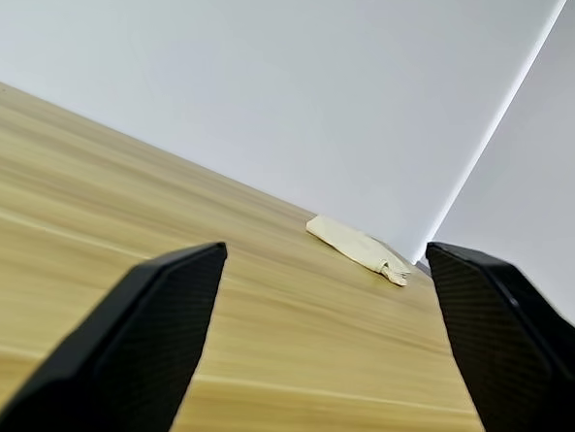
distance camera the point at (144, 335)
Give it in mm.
60 millimeters.

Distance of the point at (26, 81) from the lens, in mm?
511 millimeters.

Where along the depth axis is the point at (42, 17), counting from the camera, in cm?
48.5 centimeters.

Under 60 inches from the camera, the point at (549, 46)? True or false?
True.

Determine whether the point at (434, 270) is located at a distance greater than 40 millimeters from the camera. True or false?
True.

